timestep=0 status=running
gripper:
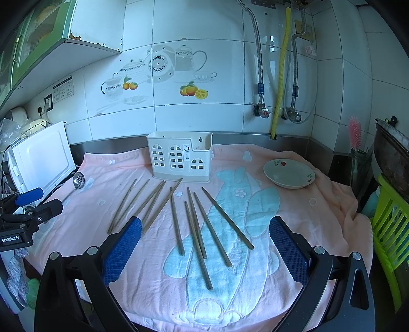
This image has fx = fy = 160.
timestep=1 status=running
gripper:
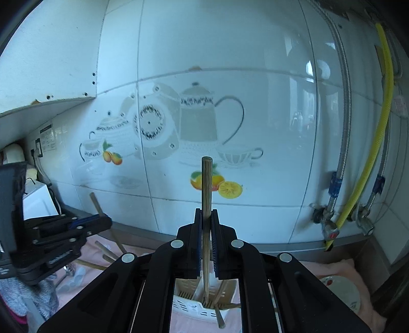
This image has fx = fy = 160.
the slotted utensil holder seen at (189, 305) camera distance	8.1 in
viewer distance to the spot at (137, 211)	14.6 in
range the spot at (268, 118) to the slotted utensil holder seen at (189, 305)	13.8 in
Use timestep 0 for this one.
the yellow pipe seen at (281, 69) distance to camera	15.6 in
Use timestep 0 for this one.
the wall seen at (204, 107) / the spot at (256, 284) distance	21.4 in
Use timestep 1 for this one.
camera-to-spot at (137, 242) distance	15.1 in
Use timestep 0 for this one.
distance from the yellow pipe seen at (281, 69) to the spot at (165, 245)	24.1 in
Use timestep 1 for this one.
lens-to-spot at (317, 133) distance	8.6 in
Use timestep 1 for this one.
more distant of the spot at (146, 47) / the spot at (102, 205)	The spot at (102, 205)
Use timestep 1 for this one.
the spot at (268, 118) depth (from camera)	9.1 in
